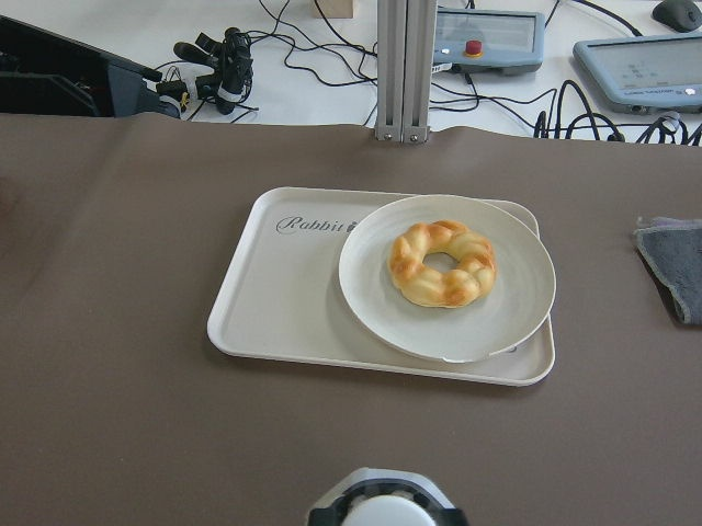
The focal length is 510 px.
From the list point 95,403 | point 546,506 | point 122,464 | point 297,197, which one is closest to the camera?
point 546,506

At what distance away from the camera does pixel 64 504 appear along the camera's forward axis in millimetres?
376

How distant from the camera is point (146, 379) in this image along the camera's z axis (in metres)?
0.44

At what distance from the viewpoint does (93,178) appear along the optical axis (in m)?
0.63

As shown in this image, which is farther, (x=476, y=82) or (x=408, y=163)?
(x=476, y=82)

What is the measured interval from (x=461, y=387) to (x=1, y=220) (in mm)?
541

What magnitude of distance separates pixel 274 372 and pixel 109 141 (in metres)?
0.43

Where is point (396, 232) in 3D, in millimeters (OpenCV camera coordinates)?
(47, -35, 533)

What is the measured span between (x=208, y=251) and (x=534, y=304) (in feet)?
1.08

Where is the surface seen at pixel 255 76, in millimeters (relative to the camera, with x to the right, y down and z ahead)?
(-188, -369, 991)

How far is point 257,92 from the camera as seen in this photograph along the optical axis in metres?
0.95

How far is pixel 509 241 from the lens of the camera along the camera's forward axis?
0.51 meters

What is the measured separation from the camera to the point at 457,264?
0.51 meters

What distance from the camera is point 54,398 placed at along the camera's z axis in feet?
1.42

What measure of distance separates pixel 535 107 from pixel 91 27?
0.99 m

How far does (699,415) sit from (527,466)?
14.9 cm

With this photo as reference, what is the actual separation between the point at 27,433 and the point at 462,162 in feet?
1.70

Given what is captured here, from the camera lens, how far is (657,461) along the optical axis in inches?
14.98

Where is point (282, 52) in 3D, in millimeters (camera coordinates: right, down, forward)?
(-142, -441, 1049)

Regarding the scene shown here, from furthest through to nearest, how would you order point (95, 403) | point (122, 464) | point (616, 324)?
point (616, 324) > point (95, 403) > point (122, 464)

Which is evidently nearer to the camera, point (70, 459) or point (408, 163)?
point (70, 459)

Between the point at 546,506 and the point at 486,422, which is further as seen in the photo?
the point at 486,422

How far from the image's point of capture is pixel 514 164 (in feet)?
2.01
